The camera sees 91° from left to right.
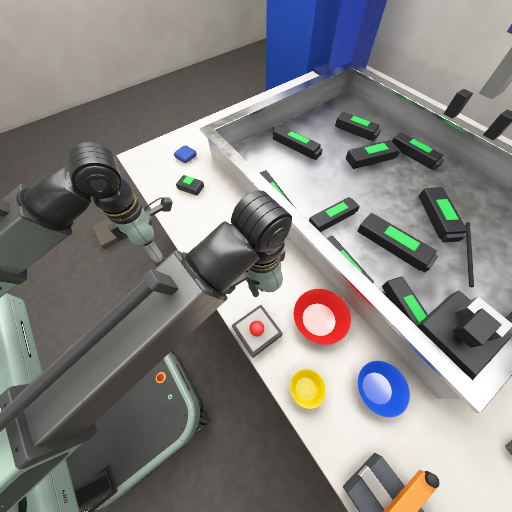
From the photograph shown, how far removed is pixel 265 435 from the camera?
128.0cm

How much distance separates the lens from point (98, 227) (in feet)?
6.14

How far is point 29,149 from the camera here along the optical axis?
95.32 inches

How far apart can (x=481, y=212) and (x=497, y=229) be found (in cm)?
8.7

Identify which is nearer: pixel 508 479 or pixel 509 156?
pixel 508 479

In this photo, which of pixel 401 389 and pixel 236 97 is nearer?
pixel 401 389

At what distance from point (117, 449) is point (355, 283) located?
118.9 centimetres

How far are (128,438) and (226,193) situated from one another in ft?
3.75

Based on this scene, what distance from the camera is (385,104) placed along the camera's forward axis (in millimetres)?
1304

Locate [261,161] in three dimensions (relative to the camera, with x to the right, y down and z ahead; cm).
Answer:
(2.6, -44.8, 118.5)

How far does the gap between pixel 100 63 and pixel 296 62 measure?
2241 mm

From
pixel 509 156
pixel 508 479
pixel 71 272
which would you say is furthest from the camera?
pixel 71 272

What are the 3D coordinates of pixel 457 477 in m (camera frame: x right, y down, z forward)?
(0.515, 0.566, 0.639)

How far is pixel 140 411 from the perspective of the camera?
112.1 cm

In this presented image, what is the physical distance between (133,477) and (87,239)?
155.9 cm

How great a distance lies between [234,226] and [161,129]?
2.70 meters

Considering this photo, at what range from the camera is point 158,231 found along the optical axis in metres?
1.91

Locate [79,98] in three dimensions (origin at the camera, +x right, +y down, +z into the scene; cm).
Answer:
(-192.5, -171.8, 272.9)

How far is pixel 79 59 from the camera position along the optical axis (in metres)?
2.51

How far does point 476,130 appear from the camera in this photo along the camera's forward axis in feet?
3.47

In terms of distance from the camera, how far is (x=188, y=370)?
143.7 cm

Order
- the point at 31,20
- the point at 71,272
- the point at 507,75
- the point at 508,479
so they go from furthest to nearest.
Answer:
the point at 31,20 → the point at 71,272 → the point at 507,75 → the point at 508,479

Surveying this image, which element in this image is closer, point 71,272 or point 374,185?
point 374,185
